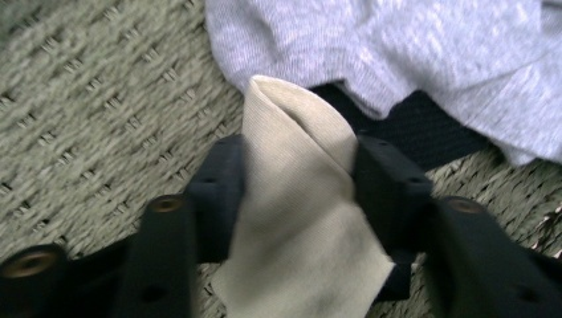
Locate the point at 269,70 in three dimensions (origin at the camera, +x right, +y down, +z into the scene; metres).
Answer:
(-0.004, -0.032, 0.104)

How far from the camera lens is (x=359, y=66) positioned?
0.10m

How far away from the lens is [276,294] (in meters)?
0.10

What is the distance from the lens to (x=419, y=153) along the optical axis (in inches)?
4.78

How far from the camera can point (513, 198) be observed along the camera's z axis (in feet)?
0.47

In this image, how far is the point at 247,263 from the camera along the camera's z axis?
0.10m

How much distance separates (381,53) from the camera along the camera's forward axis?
0.11 meters

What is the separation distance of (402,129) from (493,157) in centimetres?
6.1

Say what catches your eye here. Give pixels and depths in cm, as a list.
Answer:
- light grey sock (410, 60): 10.5 cm
- cream sock (301, 219): 9.7 cm

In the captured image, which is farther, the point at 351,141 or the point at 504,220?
the point at 504,220

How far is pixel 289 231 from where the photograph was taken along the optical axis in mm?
98

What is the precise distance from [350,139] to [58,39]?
0.386ft

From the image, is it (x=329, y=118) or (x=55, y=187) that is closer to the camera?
(x=329, y=118)

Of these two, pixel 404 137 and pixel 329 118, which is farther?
pixel 404 137

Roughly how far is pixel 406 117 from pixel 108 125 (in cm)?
12.2

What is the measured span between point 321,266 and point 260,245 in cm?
2.2

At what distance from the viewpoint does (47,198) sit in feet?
0.38

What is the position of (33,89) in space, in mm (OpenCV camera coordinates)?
(-97, -27, 112)
